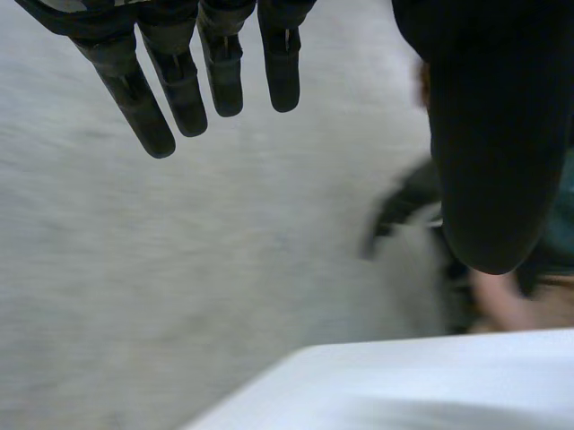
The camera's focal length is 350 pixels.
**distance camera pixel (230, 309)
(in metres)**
approximately 0.757 m

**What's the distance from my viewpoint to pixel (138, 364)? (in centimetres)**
approximately 59.8 cm

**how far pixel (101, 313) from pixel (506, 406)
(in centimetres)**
approximately 58.4 cm

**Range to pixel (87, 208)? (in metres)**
approximately 0.614 m

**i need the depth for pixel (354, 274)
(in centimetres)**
approximately 110.4 cm

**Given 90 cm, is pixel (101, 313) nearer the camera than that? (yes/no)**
yes

